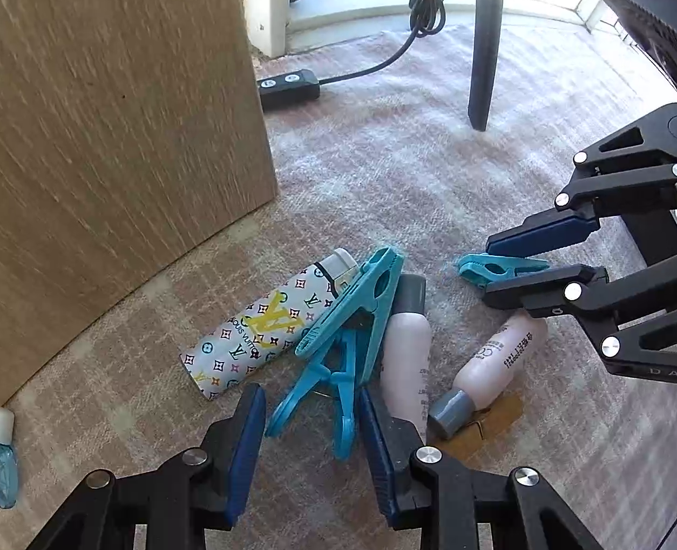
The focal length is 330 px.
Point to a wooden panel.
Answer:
(76,127)

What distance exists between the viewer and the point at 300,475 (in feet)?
0.473

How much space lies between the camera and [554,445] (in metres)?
0.159

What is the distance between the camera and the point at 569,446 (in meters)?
0.159

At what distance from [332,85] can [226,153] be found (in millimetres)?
148

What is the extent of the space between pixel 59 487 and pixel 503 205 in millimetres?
356

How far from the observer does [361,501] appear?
0.142 m

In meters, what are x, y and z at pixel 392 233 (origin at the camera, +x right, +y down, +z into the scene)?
(0.033, -0.025, 0.198)

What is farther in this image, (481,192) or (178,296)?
(481,192)

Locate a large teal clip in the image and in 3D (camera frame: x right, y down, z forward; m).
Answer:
(361, 296), at (0.010, 0.009, 0.139)

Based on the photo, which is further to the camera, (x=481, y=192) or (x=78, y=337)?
(x=481, y=192)

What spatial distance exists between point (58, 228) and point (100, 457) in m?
0.128

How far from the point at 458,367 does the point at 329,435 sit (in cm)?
8.0

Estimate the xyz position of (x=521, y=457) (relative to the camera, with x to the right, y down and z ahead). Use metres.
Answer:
(0.112, 0.105, 0.155)

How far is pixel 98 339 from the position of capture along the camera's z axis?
155mm

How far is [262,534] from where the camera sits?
0.130 metres

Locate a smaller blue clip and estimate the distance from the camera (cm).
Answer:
(345,389), 12.7 cm

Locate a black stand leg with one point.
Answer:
(480, 46)

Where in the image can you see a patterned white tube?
(264, 328)

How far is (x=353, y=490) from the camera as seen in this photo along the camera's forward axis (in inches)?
5.66

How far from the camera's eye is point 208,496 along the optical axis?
62 millimetres

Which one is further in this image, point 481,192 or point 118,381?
point 481,192
